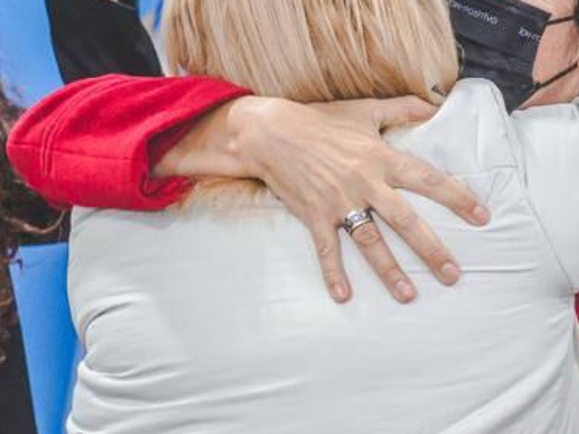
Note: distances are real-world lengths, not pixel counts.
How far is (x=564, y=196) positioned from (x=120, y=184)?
0.34 metres

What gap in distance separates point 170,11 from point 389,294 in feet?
1.06

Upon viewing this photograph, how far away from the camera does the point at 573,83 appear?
1684 millimetres

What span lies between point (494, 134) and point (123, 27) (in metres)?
0.94

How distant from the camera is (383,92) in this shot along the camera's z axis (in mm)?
1300

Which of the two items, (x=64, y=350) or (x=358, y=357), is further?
(x=64, y=350)

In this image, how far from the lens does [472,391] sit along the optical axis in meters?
1.21

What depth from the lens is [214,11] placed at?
4.34ft

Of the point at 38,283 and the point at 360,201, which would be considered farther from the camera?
the point at 38,283

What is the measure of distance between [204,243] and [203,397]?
12 cm

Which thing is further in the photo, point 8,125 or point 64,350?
point 64,350

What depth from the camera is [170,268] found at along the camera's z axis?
4.19 feet

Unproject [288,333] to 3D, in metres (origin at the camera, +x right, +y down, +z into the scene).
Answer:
(0.00, 0.08, 1.21)

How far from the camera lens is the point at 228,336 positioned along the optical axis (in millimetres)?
1225

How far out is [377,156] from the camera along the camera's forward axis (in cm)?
125

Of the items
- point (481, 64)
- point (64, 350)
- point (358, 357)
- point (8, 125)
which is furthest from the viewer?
point (64, 350)

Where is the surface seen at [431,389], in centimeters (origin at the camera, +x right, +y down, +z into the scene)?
(10, 12, 121)

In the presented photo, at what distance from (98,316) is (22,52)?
2.57 meters

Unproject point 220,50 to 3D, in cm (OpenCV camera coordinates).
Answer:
(-6, -13, 135)

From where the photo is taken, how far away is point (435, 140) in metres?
1.26

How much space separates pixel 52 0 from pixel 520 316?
105 centimetres

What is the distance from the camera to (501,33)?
1569 mm

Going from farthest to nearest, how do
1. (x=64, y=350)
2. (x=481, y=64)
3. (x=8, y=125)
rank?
(x=64, y=350) → (x=8, y=125) → (x=481, y=64)
